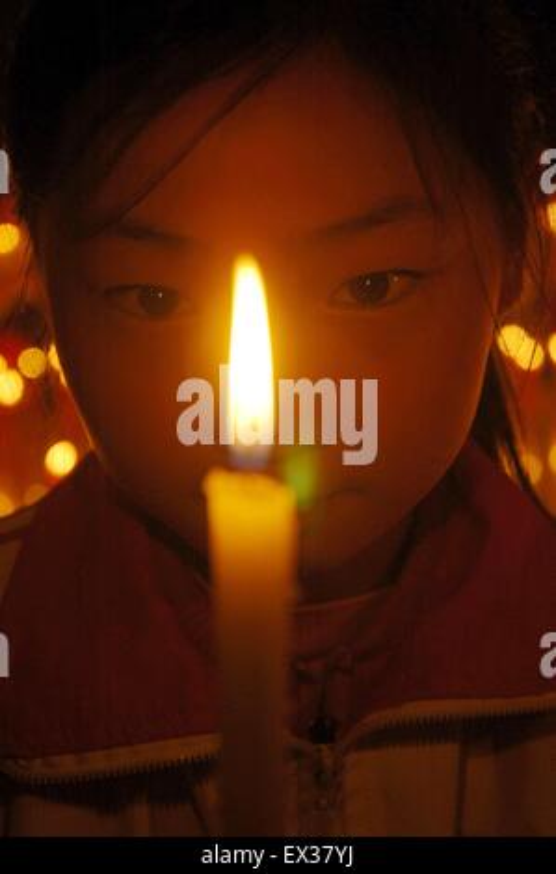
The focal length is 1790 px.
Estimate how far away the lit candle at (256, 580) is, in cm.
31.4
